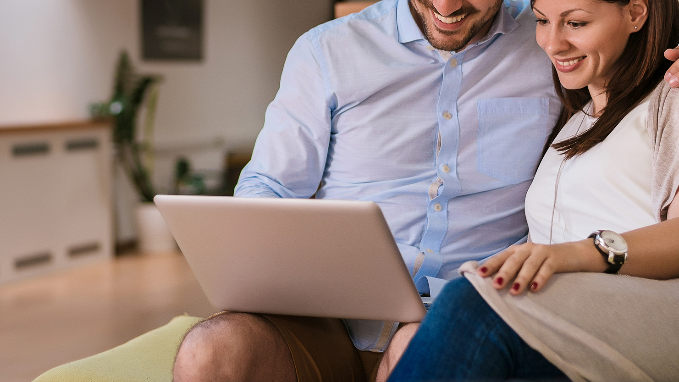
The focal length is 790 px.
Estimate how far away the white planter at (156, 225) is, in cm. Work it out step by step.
Endpoints: (151, 202), (151, 252)
Actual size: about 32.4 cm
Size in pixels = 252 - 202 = 50 px
Distance from the camera = focal length * actual size / size in pixels = 790 * 32.4 / 50 = 511.9 cm
